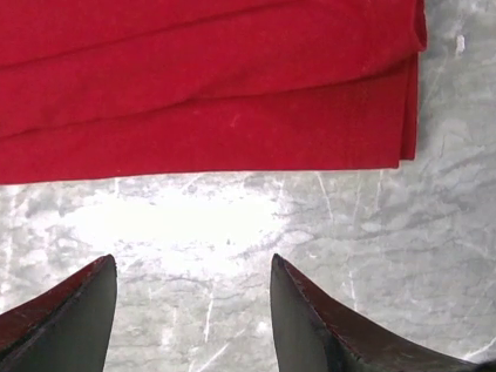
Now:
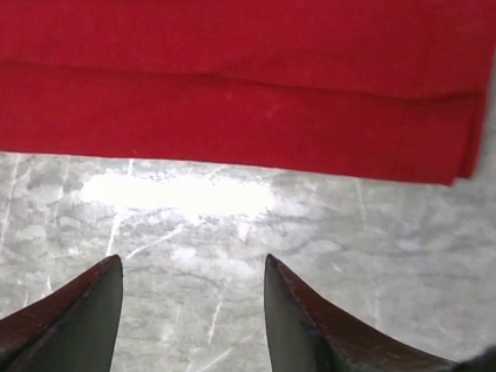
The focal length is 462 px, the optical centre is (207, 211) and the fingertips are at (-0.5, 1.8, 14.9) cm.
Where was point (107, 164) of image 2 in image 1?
[95, 186]
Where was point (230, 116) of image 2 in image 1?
[200, 129]
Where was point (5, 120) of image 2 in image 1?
out of view
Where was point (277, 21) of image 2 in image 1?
[230, 43]
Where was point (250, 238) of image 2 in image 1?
[231, 238]
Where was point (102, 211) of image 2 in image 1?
[96, 230]
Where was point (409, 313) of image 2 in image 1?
[382, 290]
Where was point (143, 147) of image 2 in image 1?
[126, 165]
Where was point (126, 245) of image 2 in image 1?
[120, 259]
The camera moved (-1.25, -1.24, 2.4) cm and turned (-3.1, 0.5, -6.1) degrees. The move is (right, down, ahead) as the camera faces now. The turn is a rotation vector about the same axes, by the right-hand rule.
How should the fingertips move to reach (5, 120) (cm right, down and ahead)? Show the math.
In image 1: out of view, so can't triangulate
Depth ~ 27.4 cm
Right of the camera = (x - centre x) * depth / focal length = (5 - 207) * 27.4 / 462 = -12.0 cm
Down from the camera = (y - centre y) * depth / focal length = (120 - 211) * 27.4 / 462 = -5.4 cm
From the fingertips = (right, down, depth) - fingertips = (-12.0, -5.4, 27.4) - (-0.5, 1.8, 14.9) = (-11.5, -7.2, 12.5) cm
If I closed now, would that point be between the fingertips? no
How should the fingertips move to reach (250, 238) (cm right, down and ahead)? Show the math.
In image 1: (231, 238)
Lens distortion: small
Corrected for the turn = (231, 238) rotated by (3.1, -0.5, 6.1) degrees = (225, 215)
Parallax in x = 225 - 250 = -25 px
Pixels from centre = 225 - 207 = 18 px
Depth = (focal length * move right - pixels from centre * move ahead) / parallax = (462 * (-1.25) - 18 * 2.4) / (-25) = (-577.5 - 43.2) / (-25) = -620.7 / (-25) = 24.8 cm
Right of the camera = (x - centre x) * depth / focal length = (250 - 207) * 24.8 / 462 = 2.3 cm
Down from the camera = (y - centre y) * depth / focal length = (238 - 211) * 24.8 / 462 = 1.4 cm
From the fingertips = (right, down, depth) - fingertips = (2.3, 1.4, 24.8) - (-0.5, 1.8, 14.9) = (2.8, -0.4, 9.9) cm
If I closed now, would that point be between the fingertips? no
